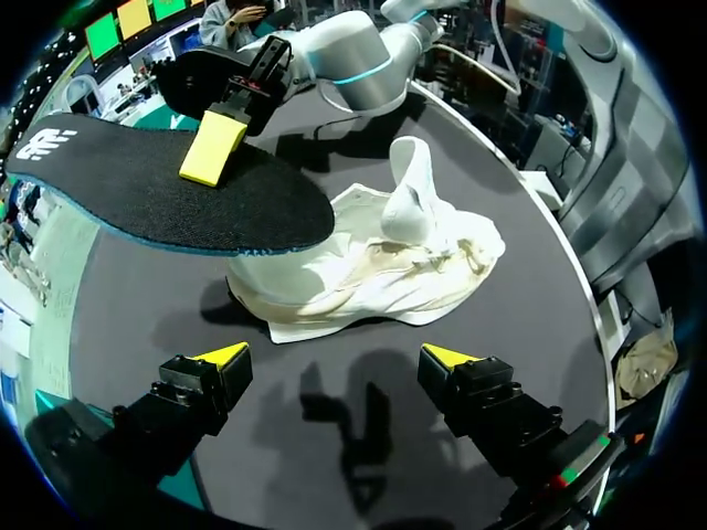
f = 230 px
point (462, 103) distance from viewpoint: 2.091 metres
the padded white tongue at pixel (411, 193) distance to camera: 0.123 metres
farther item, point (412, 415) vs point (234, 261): point (412, 415)
